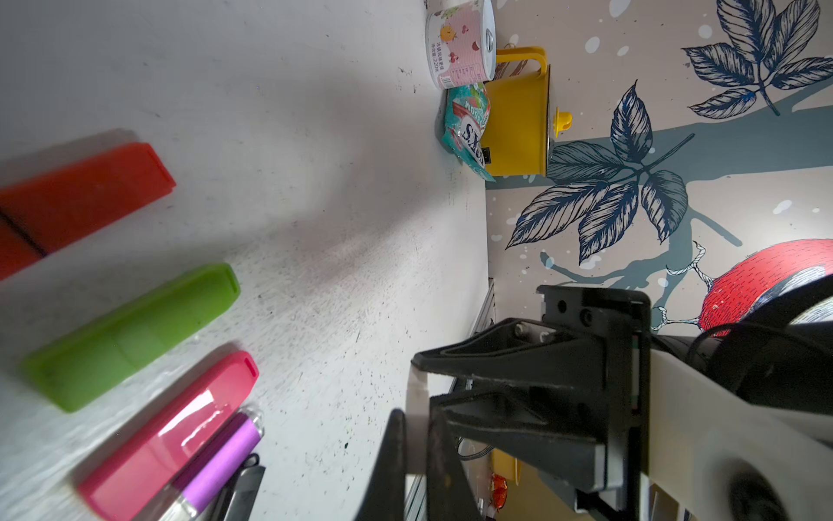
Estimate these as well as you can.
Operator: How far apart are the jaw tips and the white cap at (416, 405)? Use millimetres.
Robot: Roughly 6 millimetres.
